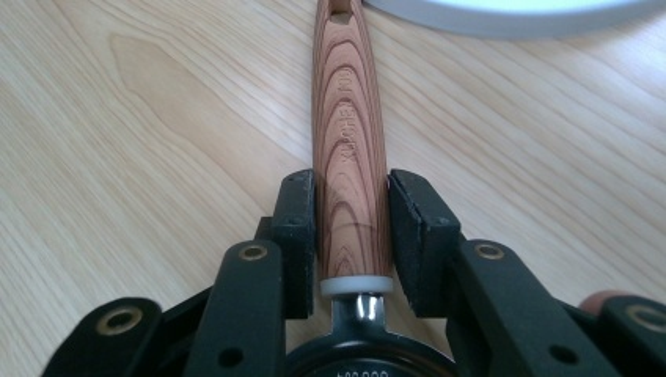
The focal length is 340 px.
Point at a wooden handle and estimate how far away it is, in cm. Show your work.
Location: (347, 134)
Endpoints: (312, 140), (383, 136)
Size in the image = sqrt((383 - 312)^2 + (140 - 136)^2) = 71 px
Actual size: about 2.0 cm
Depth = focal length * actual size / size in the image = 340 * 2.0 / 71 = 9.6 cm
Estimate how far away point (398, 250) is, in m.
0.087
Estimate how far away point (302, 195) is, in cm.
8.4
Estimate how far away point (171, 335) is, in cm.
6.3
